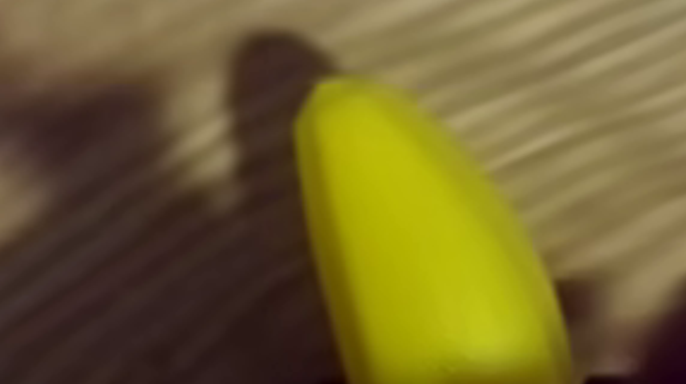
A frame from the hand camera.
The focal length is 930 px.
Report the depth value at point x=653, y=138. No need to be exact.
Roughly 17cm.

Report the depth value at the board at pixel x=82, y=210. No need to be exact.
Roughly 15cm.

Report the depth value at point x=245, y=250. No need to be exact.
Roughly 15cm.

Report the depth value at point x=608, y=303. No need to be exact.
Roughly 17cm.

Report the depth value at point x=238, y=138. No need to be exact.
Roughly 15cm.

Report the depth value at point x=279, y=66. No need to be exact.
Roughly 15cm.

